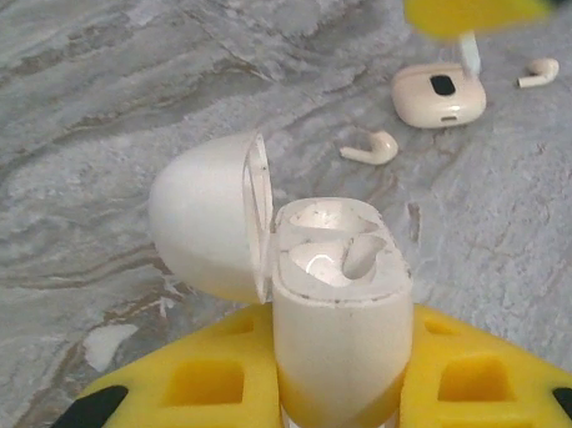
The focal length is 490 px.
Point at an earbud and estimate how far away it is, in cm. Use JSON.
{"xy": [384, 150], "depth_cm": 26.6}
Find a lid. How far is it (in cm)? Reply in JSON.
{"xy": [209, 209], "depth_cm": 6.6}
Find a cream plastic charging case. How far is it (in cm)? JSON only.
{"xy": [331, 266], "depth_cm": 7.3}
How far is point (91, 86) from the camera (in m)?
0.33
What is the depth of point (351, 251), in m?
0.08
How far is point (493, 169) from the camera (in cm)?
26.6
